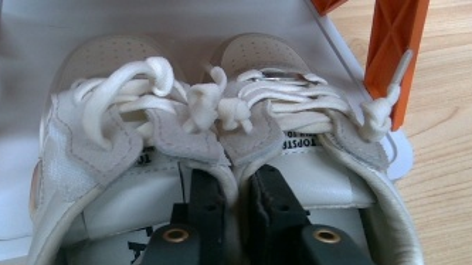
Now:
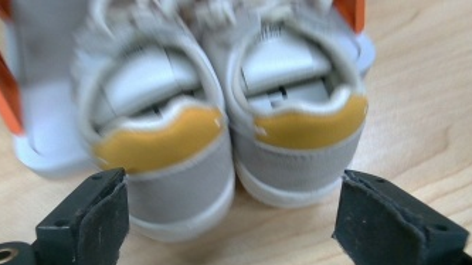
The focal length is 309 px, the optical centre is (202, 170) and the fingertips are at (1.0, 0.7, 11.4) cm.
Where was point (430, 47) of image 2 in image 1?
[470, 154]
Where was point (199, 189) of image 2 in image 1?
out of view
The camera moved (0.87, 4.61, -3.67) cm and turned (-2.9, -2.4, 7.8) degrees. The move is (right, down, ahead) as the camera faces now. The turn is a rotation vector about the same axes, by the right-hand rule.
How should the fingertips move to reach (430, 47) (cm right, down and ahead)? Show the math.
In image 1: (470, 154)
Lens distortion: small
Without the rotation = (470, 154) rotated by (2.9, 2.4, -7.8) degrees = (490, 99)
Disparity in x = 490 - 430 = 60 px
Pixels from centre = 490 - 202 = 288 px
Depth = (focal length * move right - pixels from centre * move ahead) / disparity = (309 * 0.87 - 288 * (-3.67)) / 60 = (268.83 - (-1056.96)) / 60 = 1325.79 / 60 = 22.1 cm
Right of the camera: about 16.4 cm
Down from the camera: about -9.0 cm
From the fingertips = (right, down, depth) - fingertips = (16.4, -9.0, 22.1) - (1.0, 0.7, 11.4) = (15.4, -9.7, 10.7) cm
Is that point where the fingertips would close? no
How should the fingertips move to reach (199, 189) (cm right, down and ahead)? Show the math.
In image 1: out of view, so can't triangulate
Depth: about 10.7 cm
Right of the camera = (x - centre x) * depth / focal length = (199 - 202) * 10.7 / 309 = -0.1 cm
Down from the camera = (y - centre y) * depth / focal length = (189 - 170) * 10.7 / 309 = 0.7 cm
From the fingertips = (right, down, depth) - fingertips = (-0.1, 0.7, 10.7) - (1.0, 0.7, 11.4) = (-1.1, 0.0, -0.7) cm
Is that point where the fingertips would close? yes
